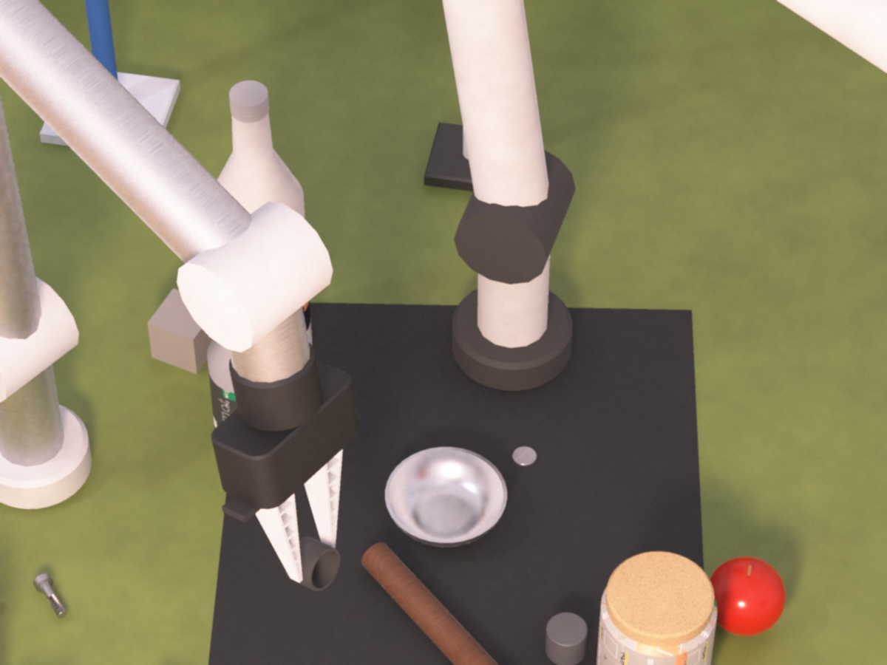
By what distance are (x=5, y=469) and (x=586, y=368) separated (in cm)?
49.8

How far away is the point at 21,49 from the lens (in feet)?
5.77

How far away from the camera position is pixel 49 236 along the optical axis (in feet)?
7.79

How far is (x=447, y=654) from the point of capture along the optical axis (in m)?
2.05

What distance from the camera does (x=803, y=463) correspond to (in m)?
2.20

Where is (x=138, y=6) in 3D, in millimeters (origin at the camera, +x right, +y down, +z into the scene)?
(-296, -317, 2581)

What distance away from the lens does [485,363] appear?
223.0 cm

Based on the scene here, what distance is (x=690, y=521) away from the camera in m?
2.16

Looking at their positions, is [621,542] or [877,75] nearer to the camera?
[621,542]

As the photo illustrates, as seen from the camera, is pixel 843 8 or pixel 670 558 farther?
pixel 670 558

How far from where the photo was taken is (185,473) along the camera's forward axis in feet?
7.19

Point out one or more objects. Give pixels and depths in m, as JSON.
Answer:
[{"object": "bolt", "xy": [46, 587], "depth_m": 2.101}, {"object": "jar", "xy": [657, 612], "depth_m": 1.972}]

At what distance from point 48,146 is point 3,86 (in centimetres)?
9.6

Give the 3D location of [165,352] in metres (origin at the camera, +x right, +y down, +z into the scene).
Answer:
(-0.237, 0.017, 2.263)

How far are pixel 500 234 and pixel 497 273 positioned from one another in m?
0.05

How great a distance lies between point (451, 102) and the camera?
2490 millimetres

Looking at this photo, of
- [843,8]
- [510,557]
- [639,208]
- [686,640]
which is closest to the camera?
[843,8]

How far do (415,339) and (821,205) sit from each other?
40.0 cm
